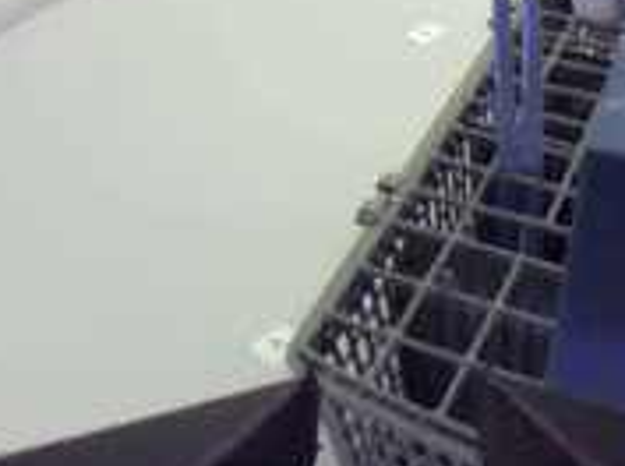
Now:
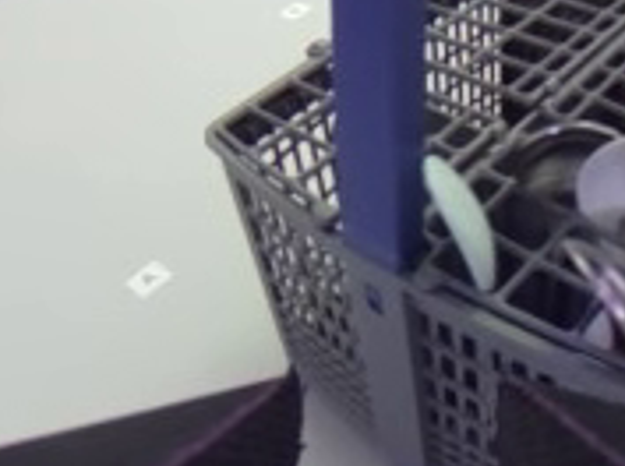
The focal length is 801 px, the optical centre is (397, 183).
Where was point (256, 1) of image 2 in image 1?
[378, 18]
